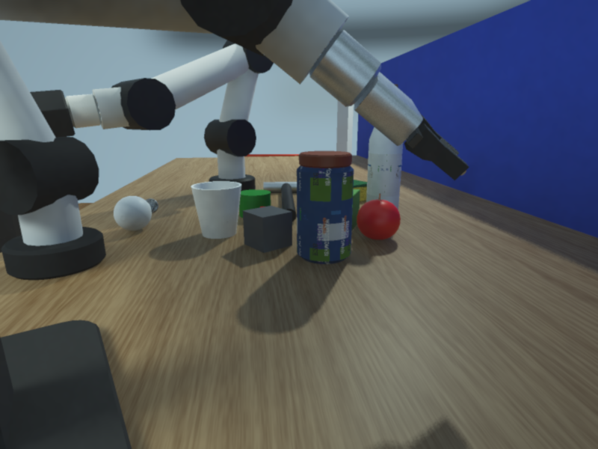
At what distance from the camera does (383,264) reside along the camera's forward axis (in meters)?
0.470

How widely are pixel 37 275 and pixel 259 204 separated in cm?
35.0

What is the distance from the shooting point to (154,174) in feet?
4.027

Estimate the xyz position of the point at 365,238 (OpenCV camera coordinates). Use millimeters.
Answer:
(102, 21, 573)

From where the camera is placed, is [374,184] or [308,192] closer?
[308,192]

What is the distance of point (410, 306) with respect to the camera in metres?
0.365

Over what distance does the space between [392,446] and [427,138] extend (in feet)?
0.678

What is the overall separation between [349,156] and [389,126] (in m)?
0.167

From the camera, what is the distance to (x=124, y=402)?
0.795 feet

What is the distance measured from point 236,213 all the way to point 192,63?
1.214 feet

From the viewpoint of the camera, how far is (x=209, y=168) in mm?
1370

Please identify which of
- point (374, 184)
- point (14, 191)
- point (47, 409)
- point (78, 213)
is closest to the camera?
point (47, 409)

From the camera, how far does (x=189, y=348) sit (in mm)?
300

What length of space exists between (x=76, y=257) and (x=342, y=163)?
32.9 centimetres

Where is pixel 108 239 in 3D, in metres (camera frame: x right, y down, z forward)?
(-0.288, 0.023, 0.569)

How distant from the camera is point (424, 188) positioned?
0.980 meters

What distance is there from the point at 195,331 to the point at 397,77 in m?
1.244

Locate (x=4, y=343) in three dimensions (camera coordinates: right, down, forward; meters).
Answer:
(-0.226, 0.091, 0.290)

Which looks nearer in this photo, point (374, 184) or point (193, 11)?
point (193, 11)

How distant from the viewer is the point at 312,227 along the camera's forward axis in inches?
17.96

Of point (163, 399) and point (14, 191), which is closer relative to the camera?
point (163, 399)

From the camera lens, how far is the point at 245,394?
9.81 inches

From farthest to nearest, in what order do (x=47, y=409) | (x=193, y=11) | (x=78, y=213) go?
(x=78, y=213)
(x=193, y=11)
(x=47, y=409)
